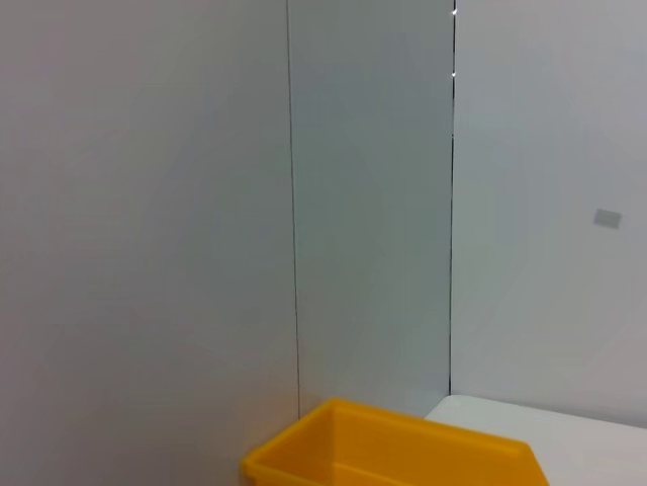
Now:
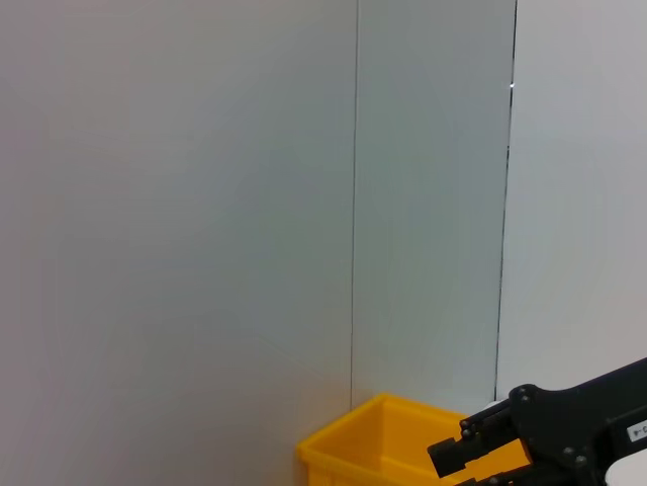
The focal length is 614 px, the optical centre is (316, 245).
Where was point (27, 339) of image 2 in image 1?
out of view
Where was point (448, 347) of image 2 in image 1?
[400, 344]
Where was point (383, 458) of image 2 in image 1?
[335, 464]
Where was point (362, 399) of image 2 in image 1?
[312, 405]
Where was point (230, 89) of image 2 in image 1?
[147, 87]
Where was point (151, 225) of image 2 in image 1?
[60, 238]
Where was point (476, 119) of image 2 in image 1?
[420, 112]
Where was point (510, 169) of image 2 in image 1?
[456, 161]
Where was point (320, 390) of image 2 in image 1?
[266, 400]
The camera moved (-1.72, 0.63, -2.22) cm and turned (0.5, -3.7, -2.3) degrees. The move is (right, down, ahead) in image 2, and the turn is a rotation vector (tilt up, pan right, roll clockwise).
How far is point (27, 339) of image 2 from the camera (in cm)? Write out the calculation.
Same point in image 1: out of view, so can't triangulate
Depth by eye ~ 29.8 cm
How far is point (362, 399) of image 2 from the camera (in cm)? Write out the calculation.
Same point in image 1: (312, 405)
Lens distortion: small
Corrected for the turn = (312, 405) rotated by (-0.5, 3.7, 2.3) degrees = (345, 411)
Shift in x = 345 - 362 = -17 px
Pixels from centre = 345 - 316 = 29 px
Depth = (focal length * move right - pixels from centre * move ahead) / shift = (614 * (-1.72) - 29 * (-2.22)) / (-17) = (-1056.08 - (-64.38)) / (-17) = -991.7 / (-17) = 58.3 cm
